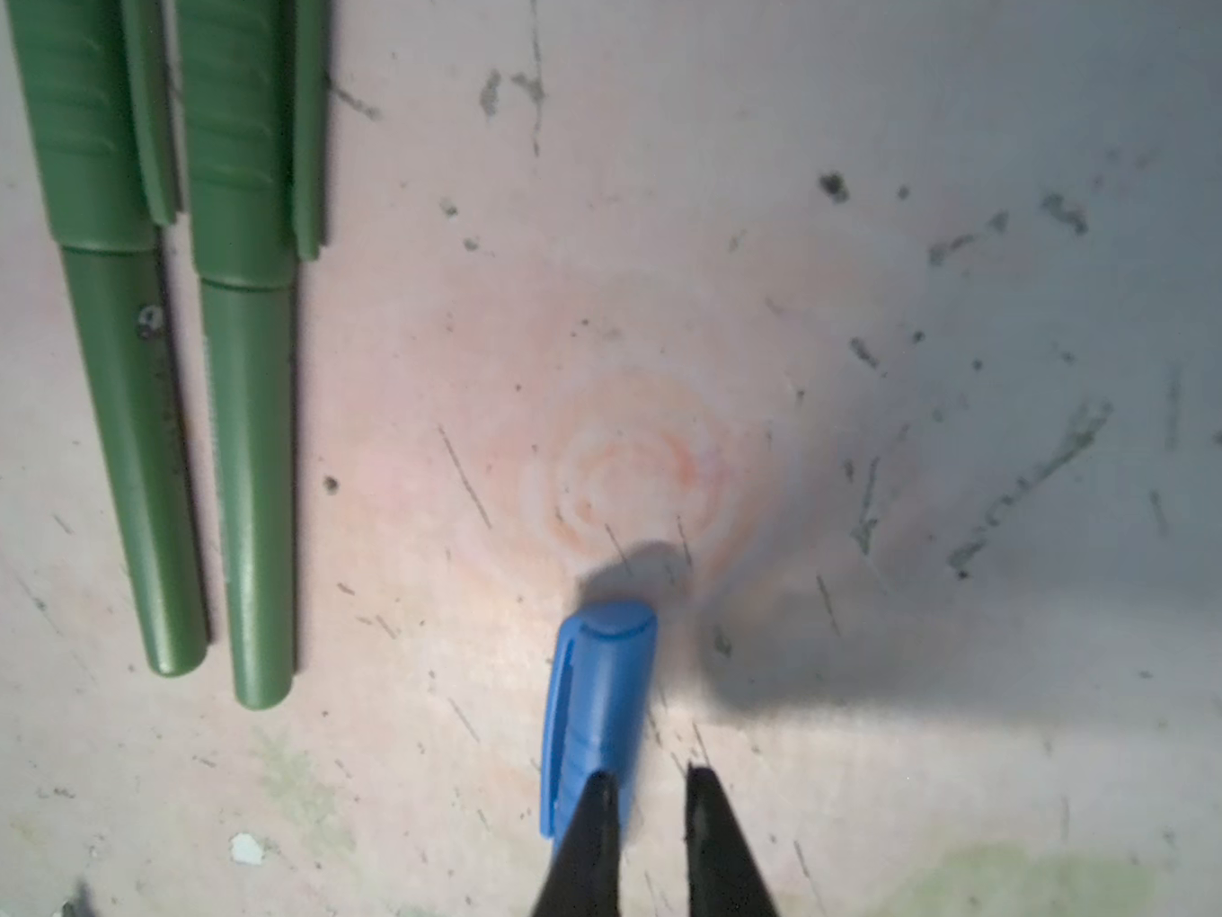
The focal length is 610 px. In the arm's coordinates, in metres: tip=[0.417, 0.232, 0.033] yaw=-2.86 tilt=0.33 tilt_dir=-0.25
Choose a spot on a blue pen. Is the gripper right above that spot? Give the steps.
Blue pen: at (602, 667)
Where the gripper would land: (662, 730)
Offset right in the image ≈ -0.007 m
Offset up in the image ≈ 0.018 m
Image right, in the arm's axes = (cos(yaw), sin(yaw)) = (cos(-2.86), sin(-2.86)) = (-0.961, -0.278)
Image up, in the arm's axes = (-sin(yaw), cos(yaw)) = (0.278, -0.961)
Move = offset right × image right + offset up × image up = -0.007 × (-0.961, -0.278) + 0.018 × (0.278, -0.961) = (0.012, -0.015) m
New position = tip + move = (0.417, 0.232) + (0.012, -0.015) = (0.429, 0.217) m
Length of the move = √(0.012² + (-0.015)²) = 0.019 m
Lined up (within 0.02 m)? 0.019 < 0.02, so yes
